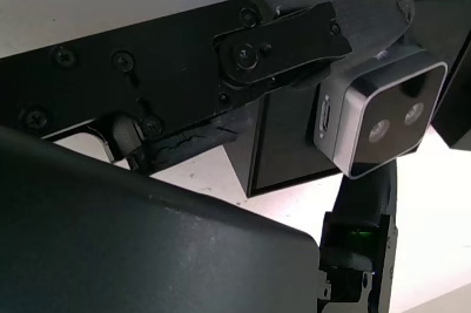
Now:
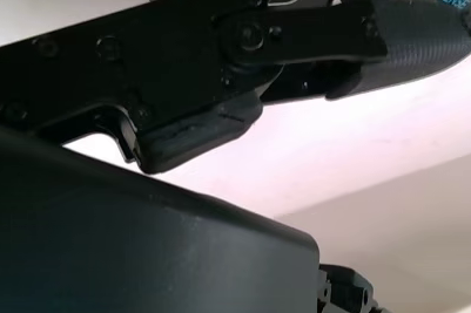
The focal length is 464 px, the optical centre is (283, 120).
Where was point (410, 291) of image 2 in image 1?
out of view
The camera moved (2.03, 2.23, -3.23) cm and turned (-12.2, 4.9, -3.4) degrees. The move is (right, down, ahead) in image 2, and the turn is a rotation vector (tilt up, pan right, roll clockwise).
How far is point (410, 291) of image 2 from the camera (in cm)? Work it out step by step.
Match in image 1: out of view, so can't triangulate
Depth by eye ≈ 95.5 cm
